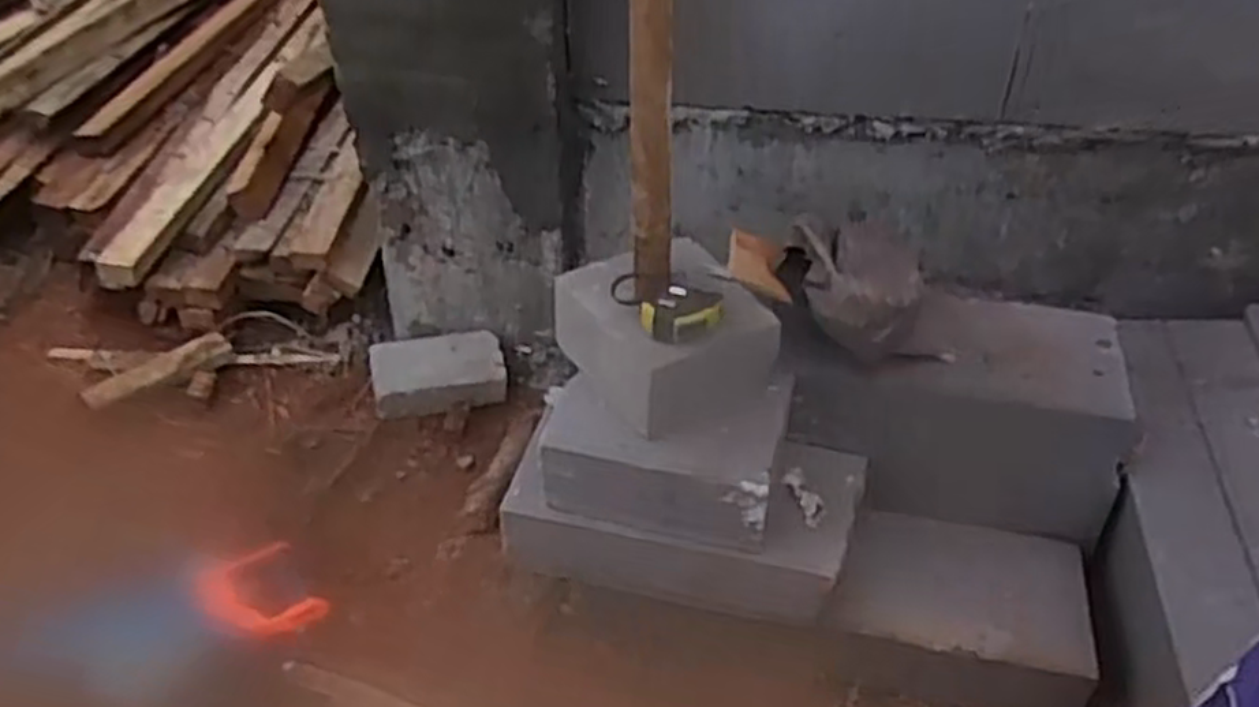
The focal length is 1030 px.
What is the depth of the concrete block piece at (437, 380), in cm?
159.1
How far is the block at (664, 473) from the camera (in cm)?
114.4
